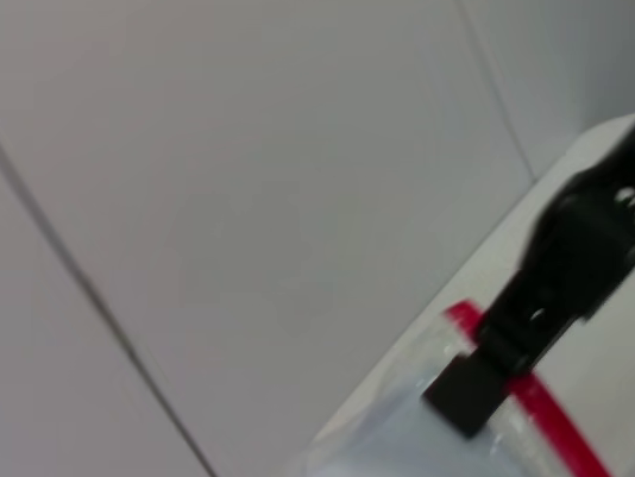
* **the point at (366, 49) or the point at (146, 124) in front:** point at (146, 124)
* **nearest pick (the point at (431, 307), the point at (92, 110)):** point at (92, 110)
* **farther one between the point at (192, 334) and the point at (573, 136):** point at (573, 136)
